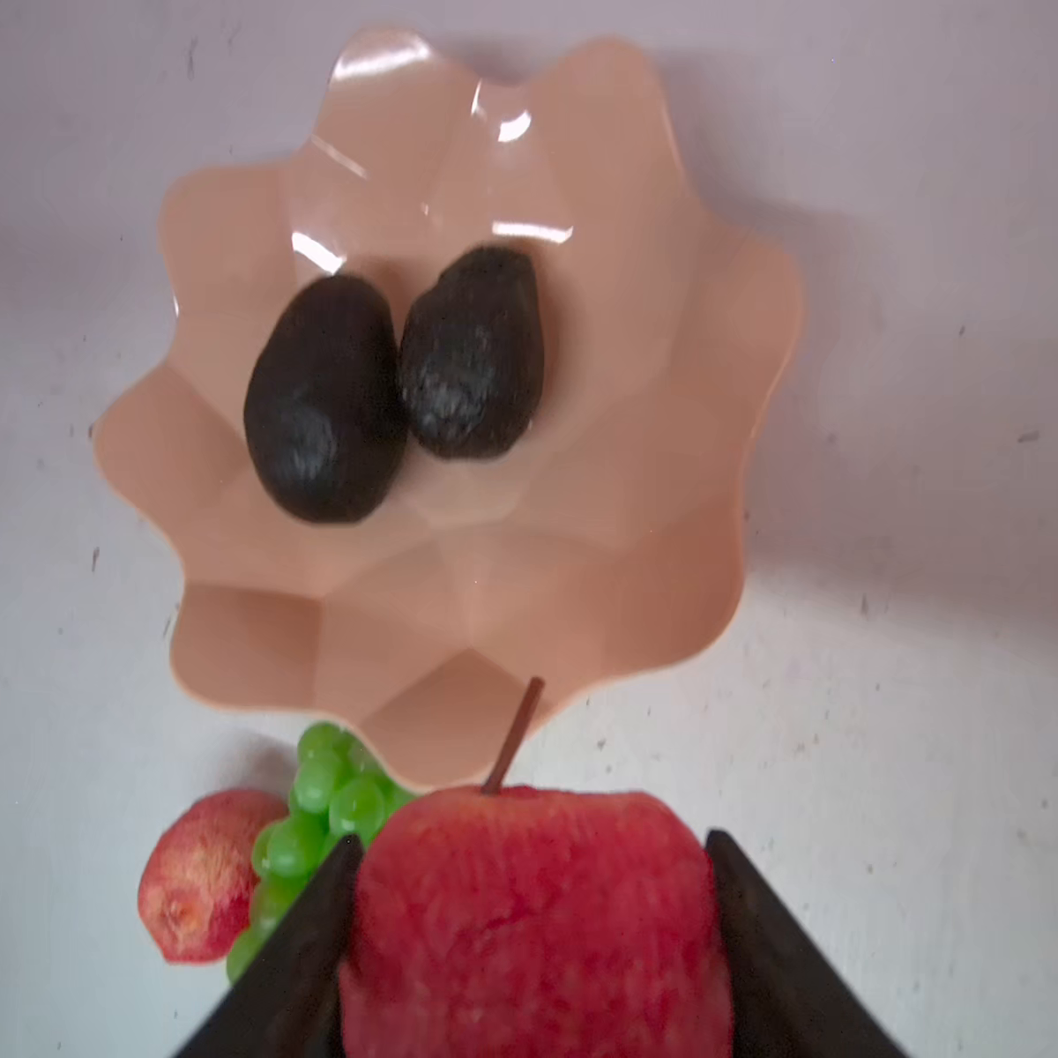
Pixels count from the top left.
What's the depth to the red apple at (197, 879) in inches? 8.7
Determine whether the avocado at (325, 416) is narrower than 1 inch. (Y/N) N
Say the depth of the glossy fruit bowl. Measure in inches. 9.2
